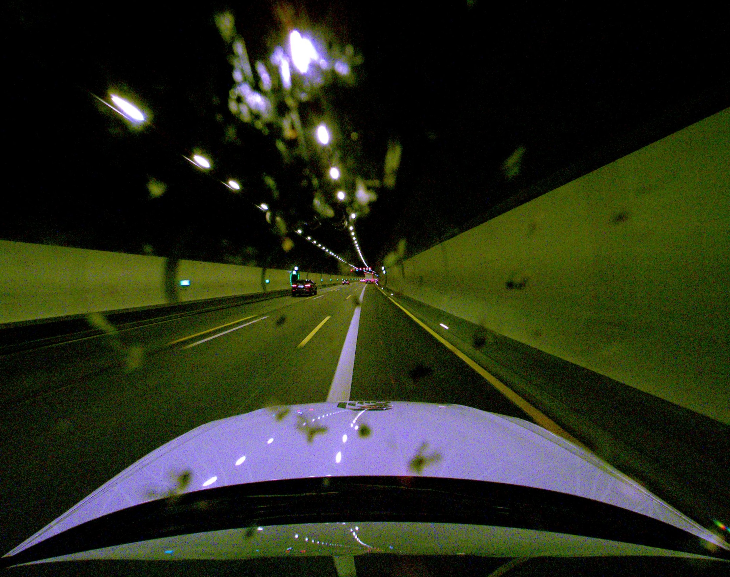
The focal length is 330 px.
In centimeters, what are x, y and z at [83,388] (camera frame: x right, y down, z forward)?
(-446, 155, 516)

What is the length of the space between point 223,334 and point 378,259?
171 ft

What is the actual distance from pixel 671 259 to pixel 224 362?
717cm

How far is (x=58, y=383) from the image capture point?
5.47m

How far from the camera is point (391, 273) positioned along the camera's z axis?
4648 cm

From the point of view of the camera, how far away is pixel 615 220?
4781mm

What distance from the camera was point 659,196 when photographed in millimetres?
4042

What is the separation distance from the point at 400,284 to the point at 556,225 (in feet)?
92.7

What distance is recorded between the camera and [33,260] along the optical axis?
1258cm

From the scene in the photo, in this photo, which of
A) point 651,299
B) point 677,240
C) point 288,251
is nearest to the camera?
point 677,240

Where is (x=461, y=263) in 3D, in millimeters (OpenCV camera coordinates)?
(3633, -955, 12454)

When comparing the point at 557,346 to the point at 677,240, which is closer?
the point at 677,240

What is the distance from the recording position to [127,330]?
10.3 metres

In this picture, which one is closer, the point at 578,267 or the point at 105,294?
the point at 578,267

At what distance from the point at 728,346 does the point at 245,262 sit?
35.2 meters

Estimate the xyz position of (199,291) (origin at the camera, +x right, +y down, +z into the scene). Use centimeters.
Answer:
(-1303, 20, 2548)

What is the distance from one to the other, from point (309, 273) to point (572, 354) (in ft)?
229

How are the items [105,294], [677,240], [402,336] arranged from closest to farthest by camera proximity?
[677,240] < [402,336] < [105,294]

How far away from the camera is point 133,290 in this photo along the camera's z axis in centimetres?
1824

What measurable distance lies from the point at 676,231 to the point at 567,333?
93.1 inches

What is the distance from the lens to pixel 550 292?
256 inches

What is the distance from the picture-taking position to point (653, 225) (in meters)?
4.17

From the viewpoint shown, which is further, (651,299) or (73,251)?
(73,251)
